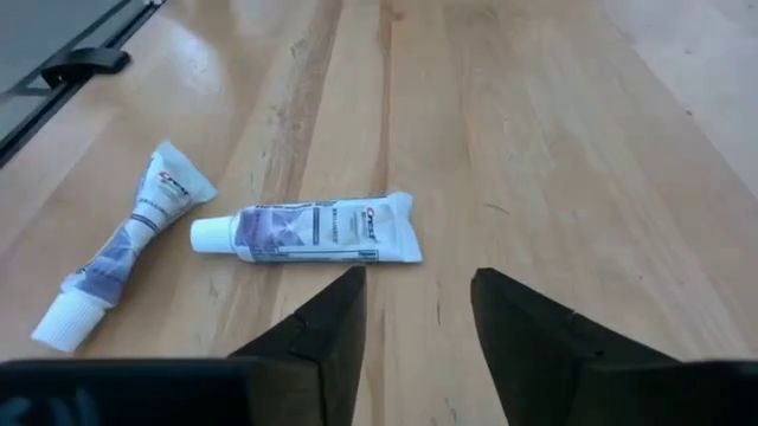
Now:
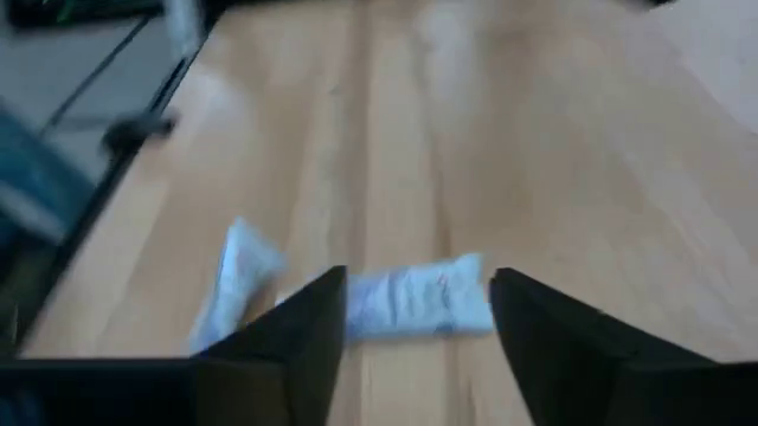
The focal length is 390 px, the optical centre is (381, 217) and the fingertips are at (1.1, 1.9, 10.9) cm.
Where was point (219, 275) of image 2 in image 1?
[137, 198]
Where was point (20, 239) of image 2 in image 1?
out of view
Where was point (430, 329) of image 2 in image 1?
[351, 256]
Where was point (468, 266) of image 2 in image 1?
[399, 203]
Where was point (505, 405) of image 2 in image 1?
[416, 333]
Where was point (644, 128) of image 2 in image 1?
[590, 100]
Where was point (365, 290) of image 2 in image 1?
[289, 214]
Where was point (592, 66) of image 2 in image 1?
[551, 46]
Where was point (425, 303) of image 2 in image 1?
[350, 231]
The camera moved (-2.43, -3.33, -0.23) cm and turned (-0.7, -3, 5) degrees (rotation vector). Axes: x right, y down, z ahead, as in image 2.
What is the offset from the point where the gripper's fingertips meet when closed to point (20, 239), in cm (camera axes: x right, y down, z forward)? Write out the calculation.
In image 1: out of view, so can't triangulate
Depth ≈ 23.1 cm
Right of the camera ≈ -21.7 cm
Down from the camera ≈ 1.3 cm
From the fingertips = (right, down, depth) − fingertips = (-21.7, 1.3, 23.1) − (1.1, 1.9, 10.9) = (-22.8, -0.6, 12.2) cm
Between the fingers? no
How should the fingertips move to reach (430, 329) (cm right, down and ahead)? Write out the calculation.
In image 1: (351, 256)
Lens distortion: small
With the camera's turn undone = (351, 256) rotated by (0.7, 3, -5) degrees = (375, 253)
Disparity in y = 253 − 329 = -76 px
Pixels from centre = 253 − 217 = 36 px
Depth = (focal length × move down − pixels from centre × move ahead) ÷ disparity = (390 × (-3.33) − 36 × (-0.23)) ÷ (-76) = (-1298.7 − (-8.28)) ÷ (-76) = -1290.42 ÷ (-76) = 17.0 cm
Right of the camera = (x − centre x) × depth ÷ focal length = (430 − 381) × 17.0 ÷ 390 = 2.1 cm
Down from the camera = (y − centre y) × depth ÷ focal length = (329 − 217) × 17.0 ÷ 390 = 4.9 cm
From the fingertips = (right, down, depth) − fingertips = (2.1, 4.9, 17.0) − (1.1, 1.9, 10.9) = (1.0, 3.0, 6.1) cm
Between the fingers? no
